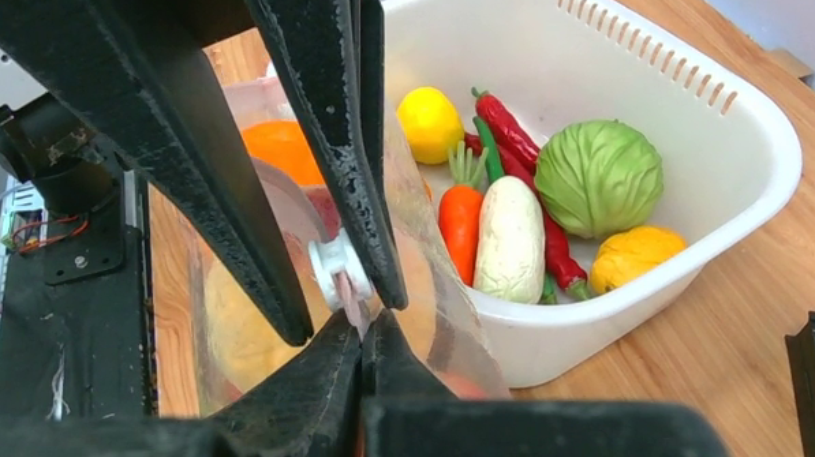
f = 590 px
**How much jaw opening does the cabbage require in cm? Just the number.**
9.7

**Which is further into the scene, the white basket or the cabbage?**
white basket

